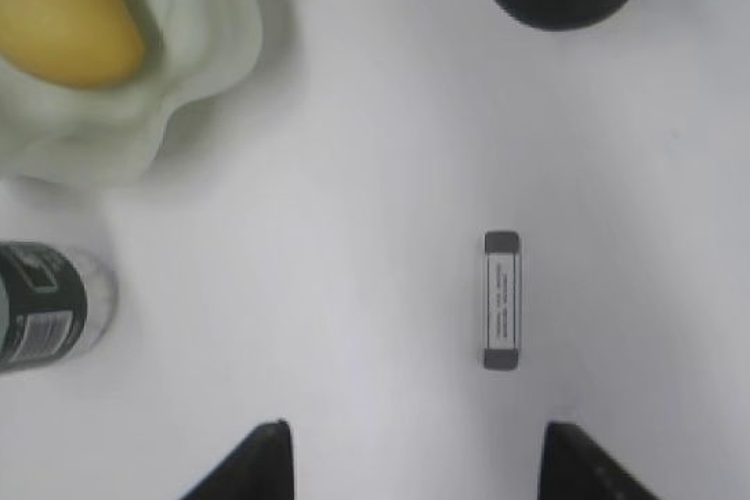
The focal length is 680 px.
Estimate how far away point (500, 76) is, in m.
0.314
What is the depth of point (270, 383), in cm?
32.6
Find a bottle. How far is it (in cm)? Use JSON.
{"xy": [35, 301], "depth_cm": 26.5}
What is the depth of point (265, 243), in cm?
32.4
